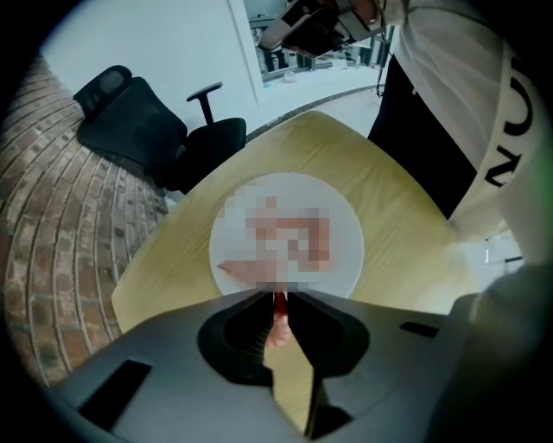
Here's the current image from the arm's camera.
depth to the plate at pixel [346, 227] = 12 cm
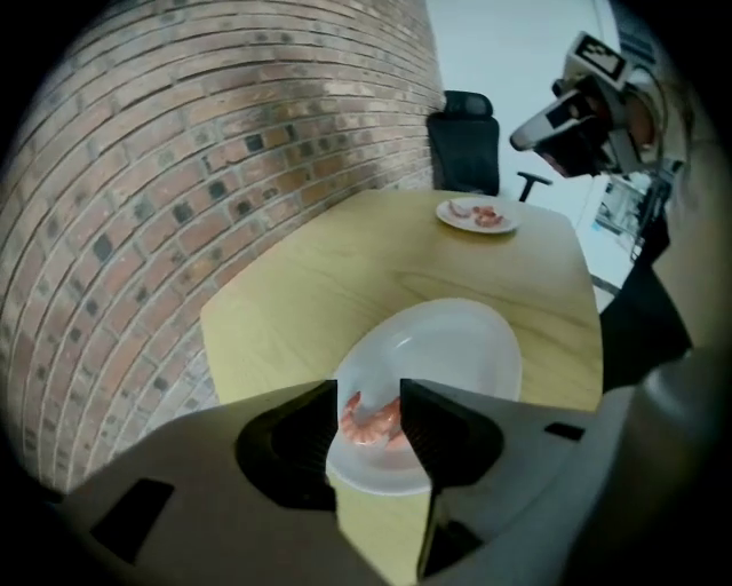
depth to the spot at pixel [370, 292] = 21 cm
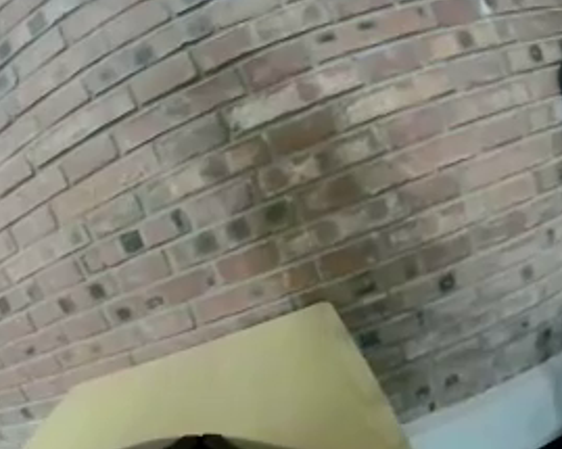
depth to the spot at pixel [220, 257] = 56 cm
